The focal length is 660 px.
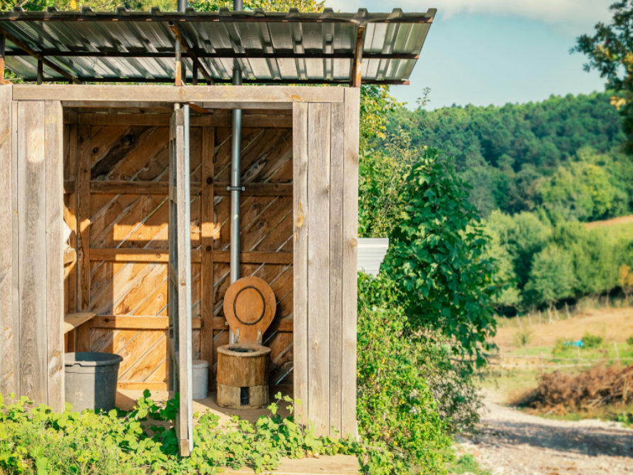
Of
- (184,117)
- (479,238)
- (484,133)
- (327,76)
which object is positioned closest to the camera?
(184,117)

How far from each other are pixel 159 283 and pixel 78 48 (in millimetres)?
2242

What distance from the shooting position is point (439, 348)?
9.40 metres

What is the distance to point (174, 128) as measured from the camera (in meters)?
4.45

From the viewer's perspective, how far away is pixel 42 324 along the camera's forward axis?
15.2 ft

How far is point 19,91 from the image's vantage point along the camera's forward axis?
456 centimetres

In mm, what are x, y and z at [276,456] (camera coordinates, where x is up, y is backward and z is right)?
(-1446, -4348, -265)

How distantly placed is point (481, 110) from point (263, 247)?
93.4ft

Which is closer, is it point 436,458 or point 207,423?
point 207,423

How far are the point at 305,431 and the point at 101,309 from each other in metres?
2.68

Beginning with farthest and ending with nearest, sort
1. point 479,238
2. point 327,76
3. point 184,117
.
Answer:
point 479,238 > point 327,76 > point 184,117

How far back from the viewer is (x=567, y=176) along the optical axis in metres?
36.6

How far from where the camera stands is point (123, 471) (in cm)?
408

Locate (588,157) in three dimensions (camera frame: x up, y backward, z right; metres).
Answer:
(4.38, -36.85, 14.86)

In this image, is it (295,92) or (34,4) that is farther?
(34,4)

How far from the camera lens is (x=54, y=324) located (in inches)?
183

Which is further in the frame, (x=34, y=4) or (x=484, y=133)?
(x=484, y=133)

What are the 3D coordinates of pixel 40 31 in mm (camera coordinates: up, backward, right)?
(1531, -4824, -2056)

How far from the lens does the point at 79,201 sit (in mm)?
6222

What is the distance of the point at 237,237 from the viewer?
6.09 metres

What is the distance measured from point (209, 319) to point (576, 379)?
72.7ft

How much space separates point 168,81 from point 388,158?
522cm

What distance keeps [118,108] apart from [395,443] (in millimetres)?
4010
